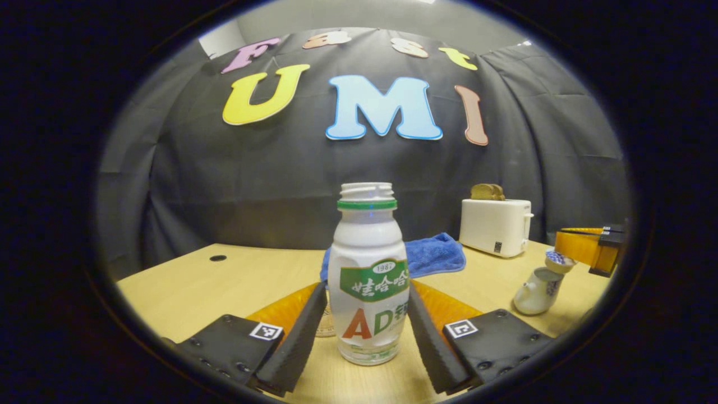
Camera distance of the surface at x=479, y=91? 50.1 cm
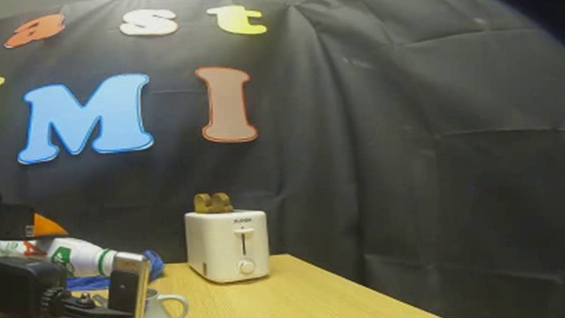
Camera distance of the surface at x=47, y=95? 64.8 cm
